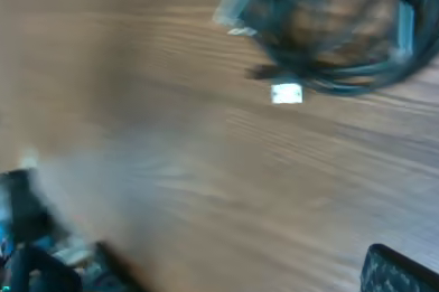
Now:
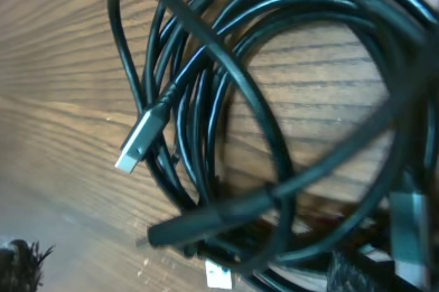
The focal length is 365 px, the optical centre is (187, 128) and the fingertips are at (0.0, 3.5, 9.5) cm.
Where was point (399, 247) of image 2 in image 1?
[400, 38]
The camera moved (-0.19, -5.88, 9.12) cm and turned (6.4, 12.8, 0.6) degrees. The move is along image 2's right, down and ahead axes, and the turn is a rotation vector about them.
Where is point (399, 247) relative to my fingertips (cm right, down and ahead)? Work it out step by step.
In image 1: (400, 38)
Lens distortion: small
Corrected for the turn = (400, 38) rotated by (-6.4, -12.8, -0.6) degrees = (298, 85)
Disparity in y = 85 − 247 = -162 px
Pixels from centre = 85 − 128 = -43 px
Depth = (focal length × move down − pixels from centre × move ahead) / disparity = (365 × (-5.88) − (-43) × 9.12) / (-162) = (-2146.2 − (-392.16)) / (-162) = -1754.04 / (-162) = 10.8 cm
Right of the camera = (x − centre x) × depth / focal length = (399 − 187) × 10.8 / 365 = 6.3 cm
Down from the camera = (y − centre y) × depth / focal length = (247 − 128) × 10.8 / 365 = 3.5 cm
From the fingertips = (right, down, depth) − fingertips = (6.3, 3.5, 10.8) − (0.0, 3.5, 9.5) = (6.3, 0.0, 1.3) cm
Between the fingers? no
